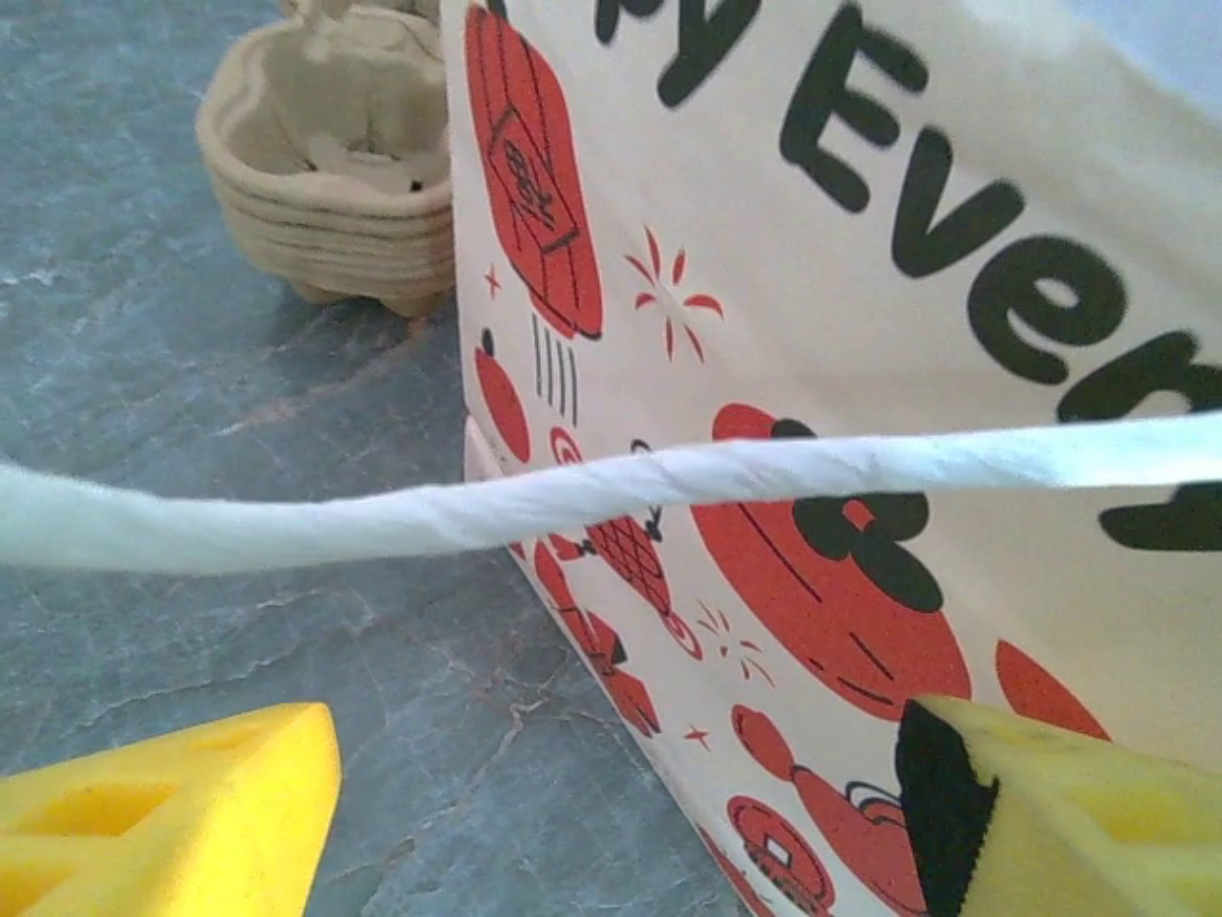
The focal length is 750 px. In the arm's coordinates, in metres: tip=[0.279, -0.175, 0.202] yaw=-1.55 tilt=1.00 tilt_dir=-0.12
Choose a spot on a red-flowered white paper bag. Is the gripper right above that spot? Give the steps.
Red-flowered white paper bag: at (778, 218)
Spot straight below the gripper: (500, 841)
Gap right in the picture: about 0.013 m
Gap up in the picture: about 0.053 m
Picture right, in the arm's axes = (cos(yaw), sin(yaw)) = (cos(-1.55), sin(-1.55)) = (0.021, -1.000)
Picture up, in the arm's axes = (-sin(yaw), cos(yaw)) = (1.000, 0.021)
Move = gap right * picture right + gap up * picture up = 0.013 * (0.021, -1.000) + 0.053 * (1.000, 0.021) = (0.053, -0.012) m
Target = tip + move = (0.279, -0.175) + (0.053, -0.012) = (0.332, -0.187) m
Length of the move = sqrt(0.053^2 + (-0.012)^2) = 0.054 m
Lined up (within 0.02 m)? 0.054 >= 0.02, so no
